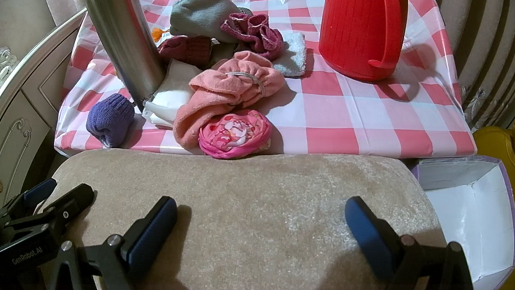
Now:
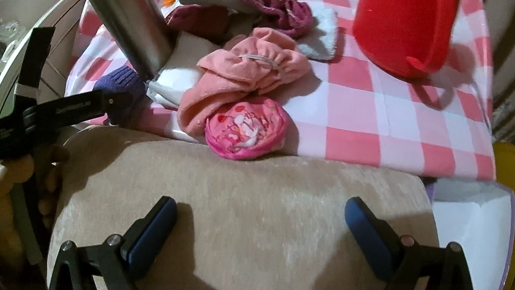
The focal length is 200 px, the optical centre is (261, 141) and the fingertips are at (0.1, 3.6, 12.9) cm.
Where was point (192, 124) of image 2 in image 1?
[187, 135]
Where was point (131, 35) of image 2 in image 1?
[129, 62]
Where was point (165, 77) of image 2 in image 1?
[159, 98]
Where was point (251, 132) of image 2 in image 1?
[241, 133]
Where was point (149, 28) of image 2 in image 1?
[144, 56]
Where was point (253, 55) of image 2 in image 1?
[236, 72]
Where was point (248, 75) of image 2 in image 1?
[234, 88]
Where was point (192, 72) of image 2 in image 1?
[183, 93]
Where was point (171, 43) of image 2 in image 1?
[163, 70]
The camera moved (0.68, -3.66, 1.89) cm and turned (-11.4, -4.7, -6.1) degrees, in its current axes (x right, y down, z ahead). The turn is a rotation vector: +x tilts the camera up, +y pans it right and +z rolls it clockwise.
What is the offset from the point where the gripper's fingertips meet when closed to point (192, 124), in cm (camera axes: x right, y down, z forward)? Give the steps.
In image 1: (187, 135)
Lens distortion: small
With the camera's turn undone = (187, 135) rotated by (11.4, 4.7, 6.1) degrees = (206, 88)
Parallax in y = 88 − 124 = -36 px
Pixels from centre = 88 − 141 = -53 px
Depth = (focal length × move down − pixels from centre × move ahead) / parallax = (200 × (-3.66) − (-53) × 1.89) / (-36) = (-732 − (-100.17)) / (-36) = -631.83 / (-36) = 17.6 cm
Right of the camera ≈ -6.3 cm
Down from the camera ≈ -1.6 cm
Offset = (right, down, depth) − fingertips = (-6.3, -1.6, 17.6) − (0.1, 3.6, 12.9) = (-6.4, -5.2, 4.7) cm
Between the fingers? no
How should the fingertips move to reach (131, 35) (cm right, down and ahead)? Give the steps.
In image 1: (129, 62)
Lens distortion: too large to triangulate
Depth ≈ 15.3 cm
Right of the camera ≈ -13.4 cm
Down from the camera ≈ -10.9 cm
Offset = (right, down, depth) − fingertips = (-13.4, -10.9, 15.3) − (0.1, 3.6, 12.9) = (-13.5, -14.5, 2.4) cm
Between the fingers? no
